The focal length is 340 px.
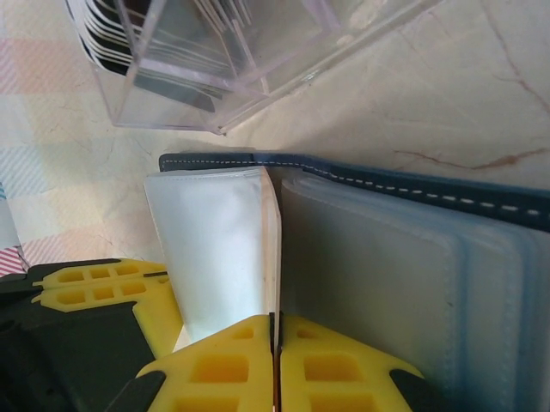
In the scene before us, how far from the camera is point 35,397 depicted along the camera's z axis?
0.404 feet

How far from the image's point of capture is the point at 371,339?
0.09 m

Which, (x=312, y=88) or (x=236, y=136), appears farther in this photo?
(x=236, y=136)

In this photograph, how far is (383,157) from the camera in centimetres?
8.6

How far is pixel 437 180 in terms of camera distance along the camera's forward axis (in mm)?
76

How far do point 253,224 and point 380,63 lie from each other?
0.221 feet

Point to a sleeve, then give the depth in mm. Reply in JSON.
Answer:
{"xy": [215, 240], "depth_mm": 137}

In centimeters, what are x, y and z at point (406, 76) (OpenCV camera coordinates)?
(3.1, -3.0, 7.7)

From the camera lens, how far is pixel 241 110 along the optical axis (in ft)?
0.37

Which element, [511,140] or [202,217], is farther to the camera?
[202,217]

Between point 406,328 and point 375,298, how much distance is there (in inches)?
0.39

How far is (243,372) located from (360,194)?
50 millimetres

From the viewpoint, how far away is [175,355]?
2.70 inches

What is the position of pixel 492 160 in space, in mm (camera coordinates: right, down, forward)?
(46, -10, 70)

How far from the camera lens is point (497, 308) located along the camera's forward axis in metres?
0.06

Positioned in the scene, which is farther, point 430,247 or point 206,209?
point 206,209

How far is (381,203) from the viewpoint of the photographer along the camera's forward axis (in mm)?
79

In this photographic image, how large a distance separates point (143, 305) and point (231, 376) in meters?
0.08
